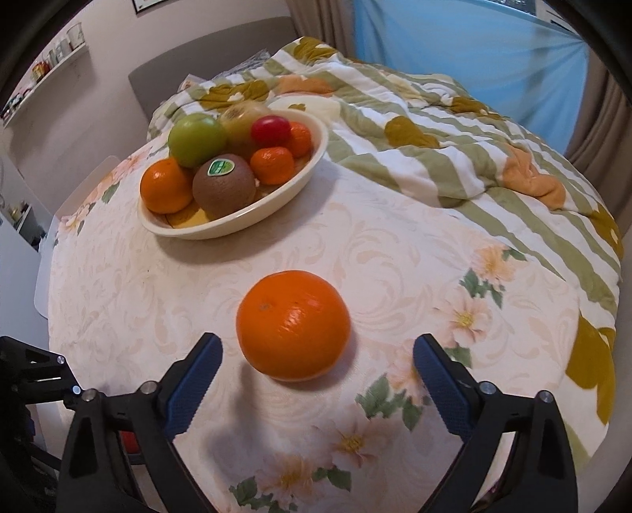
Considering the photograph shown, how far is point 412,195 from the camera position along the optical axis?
1.319 feet

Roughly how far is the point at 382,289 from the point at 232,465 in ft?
0.482

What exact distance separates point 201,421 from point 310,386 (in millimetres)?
75

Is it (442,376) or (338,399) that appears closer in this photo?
(442,376)

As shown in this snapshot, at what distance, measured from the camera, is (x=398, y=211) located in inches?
7.57

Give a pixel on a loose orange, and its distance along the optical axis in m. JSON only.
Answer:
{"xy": [294, 325], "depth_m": 0.101}

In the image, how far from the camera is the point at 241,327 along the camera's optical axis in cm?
11.3

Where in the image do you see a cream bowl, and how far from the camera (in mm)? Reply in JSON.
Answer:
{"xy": [236, 228], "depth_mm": 171}

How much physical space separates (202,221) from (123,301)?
110 mm

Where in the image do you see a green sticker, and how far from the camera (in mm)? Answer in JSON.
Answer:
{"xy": [221, 168], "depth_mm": 162}

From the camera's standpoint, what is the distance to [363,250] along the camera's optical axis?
166 millimetres

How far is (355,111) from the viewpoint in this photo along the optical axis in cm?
58.0

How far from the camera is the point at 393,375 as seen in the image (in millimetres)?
122

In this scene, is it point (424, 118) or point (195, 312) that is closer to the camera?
point (195, 312)

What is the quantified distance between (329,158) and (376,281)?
43.9cm

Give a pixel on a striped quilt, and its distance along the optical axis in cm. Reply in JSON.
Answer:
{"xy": [435, 165], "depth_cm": 38.4}

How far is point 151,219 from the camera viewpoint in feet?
0.592

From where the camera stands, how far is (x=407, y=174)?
385mm

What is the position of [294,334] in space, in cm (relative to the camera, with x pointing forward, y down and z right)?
(10.0, 2.7, -1.0)

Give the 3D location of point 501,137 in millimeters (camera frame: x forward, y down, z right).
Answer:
(498, -408, 566)

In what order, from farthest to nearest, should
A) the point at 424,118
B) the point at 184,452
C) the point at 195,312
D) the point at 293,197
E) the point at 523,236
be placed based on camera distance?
the point at 424,118 → the point at 523,236 → the point at 293,197 → the point at 195,312 → the point at 184,452
